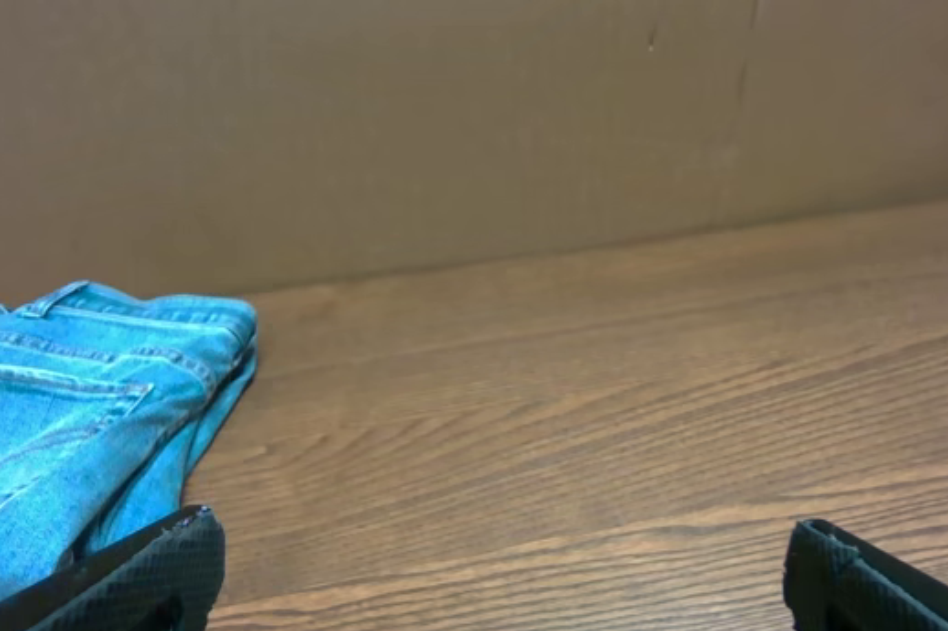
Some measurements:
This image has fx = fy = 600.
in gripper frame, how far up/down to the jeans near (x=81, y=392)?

118 millimeters down

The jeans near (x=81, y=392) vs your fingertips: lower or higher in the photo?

higher

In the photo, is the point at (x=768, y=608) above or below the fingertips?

below

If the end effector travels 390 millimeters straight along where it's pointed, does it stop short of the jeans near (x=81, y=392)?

no

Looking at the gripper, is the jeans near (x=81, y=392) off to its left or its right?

left

